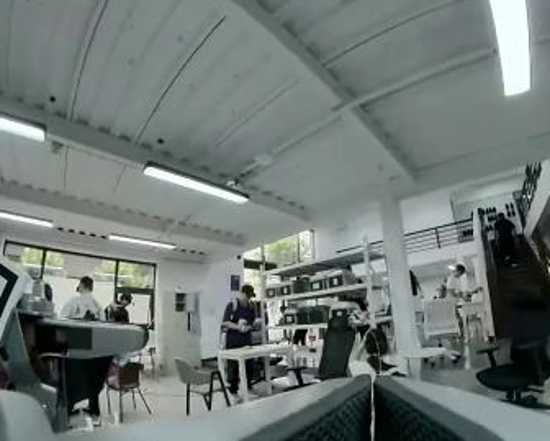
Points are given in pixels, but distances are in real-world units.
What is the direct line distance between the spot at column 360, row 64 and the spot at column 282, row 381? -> Somewhere around 419 centimetres.
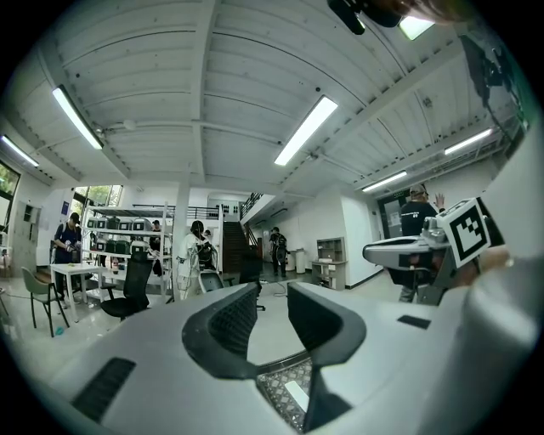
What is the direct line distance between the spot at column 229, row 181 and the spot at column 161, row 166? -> Somewhere around 164 centimetres.
